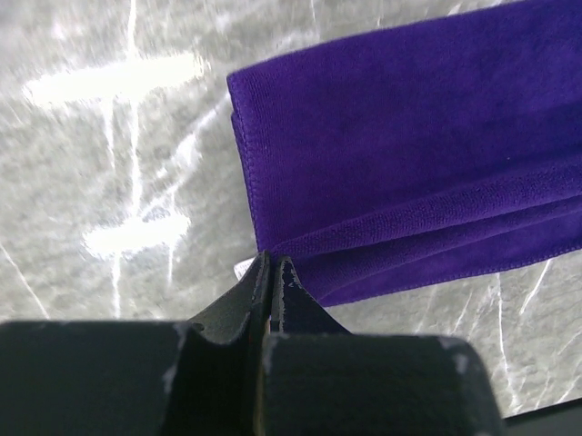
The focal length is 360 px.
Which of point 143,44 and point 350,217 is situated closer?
point 143,44

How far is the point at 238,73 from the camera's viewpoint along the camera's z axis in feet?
0.589

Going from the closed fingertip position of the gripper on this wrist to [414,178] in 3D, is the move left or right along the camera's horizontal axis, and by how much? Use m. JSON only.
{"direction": "right", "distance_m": 0.077}

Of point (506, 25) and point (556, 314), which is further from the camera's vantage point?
point (556, 314)

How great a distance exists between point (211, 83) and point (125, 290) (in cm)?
12.8

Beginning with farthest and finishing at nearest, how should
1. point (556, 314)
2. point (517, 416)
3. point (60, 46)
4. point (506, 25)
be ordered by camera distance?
1. point (517, 416)
2. point (556, 314)
3. point (506, 25)
4. point (60, 46)

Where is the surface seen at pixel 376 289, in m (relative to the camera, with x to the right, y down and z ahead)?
(0.056, 0.044, 0.228)

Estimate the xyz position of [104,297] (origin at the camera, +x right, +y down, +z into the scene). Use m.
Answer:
(-0.109, 0.046, 0.208)

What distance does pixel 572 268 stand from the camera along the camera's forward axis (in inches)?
10.18

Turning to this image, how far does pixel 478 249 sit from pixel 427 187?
65 mm

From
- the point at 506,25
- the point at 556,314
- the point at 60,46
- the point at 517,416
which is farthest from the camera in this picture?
the point at 517,416

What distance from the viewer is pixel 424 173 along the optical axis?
204 millimetres

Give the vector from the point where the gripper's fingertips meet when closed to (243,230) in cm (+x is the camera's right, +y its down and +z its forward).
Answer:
(-2.1, -1.2, 6.0)

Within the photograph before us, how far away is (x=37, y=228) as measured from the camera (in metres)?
0.190

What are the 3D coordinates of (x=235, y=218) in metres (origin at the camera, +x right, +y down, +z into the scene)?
(-0.032, -0.001, 0.206)

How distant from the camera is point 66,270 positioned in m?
0.200

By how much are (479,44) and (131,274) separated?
0.233m

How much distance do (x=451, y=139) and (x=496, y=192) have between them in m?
0.039

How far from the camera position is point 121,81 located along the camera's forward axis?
0.175 meters

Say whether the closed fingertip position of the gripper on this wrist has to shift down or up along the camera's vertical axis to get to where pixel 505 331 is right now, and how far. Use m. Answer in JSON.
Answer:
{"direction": "down", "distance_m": 0.066}

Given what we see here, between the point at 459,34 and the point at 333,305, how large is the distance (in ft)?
0.557

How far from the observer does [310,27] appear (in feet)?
0.593

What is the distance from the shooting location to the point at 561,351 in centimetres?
28.4

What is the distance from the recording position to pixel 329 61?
0.601ft

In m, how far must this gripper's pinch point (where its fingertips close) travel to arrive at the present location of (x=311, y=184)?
0.063

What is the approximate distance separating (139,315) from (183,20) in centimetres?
16.6

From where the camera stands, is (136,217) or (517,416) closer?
(136,217)
